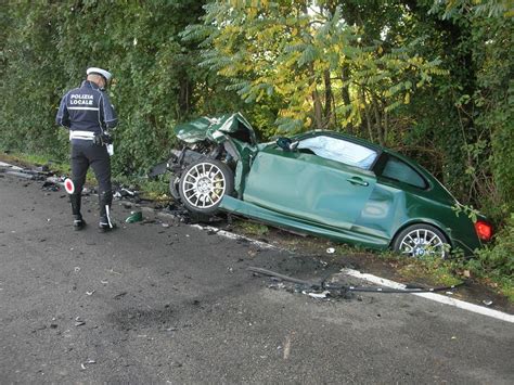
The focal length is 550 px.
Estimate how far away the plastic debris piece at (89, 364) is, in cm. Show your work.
Opposite edges: (80, 368), (95, 360)
Physical size ≈ 11.3 cm
Size in pixels = √((95 - 80)² + (368 - 360)²) = 17 px
Distance = focal length · physical size / size in pixels = 550 · 11.3 / 17 = 365.6 cm
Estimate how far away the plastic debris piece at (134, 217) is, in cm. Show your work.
Opposite edges: (125, 218), (142, 218)
Physical size ≈ 23.4 cm
Size in pixels = 142 - 125 = 17 px
Distance = focal length · physical size / size in pixels = 550 · 23.4 / 17 = 757.1 cm
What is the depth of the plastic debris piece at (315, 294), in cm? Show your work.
Opposite edges: (301, 293), (329, 293)
Physical size ≈ 25.6 cm
Size in pixels = 329 - 301 = 28 px
Distance = focal length · physical size / size in pixels = 550 · 25.6 / 28 = 502.9 cm
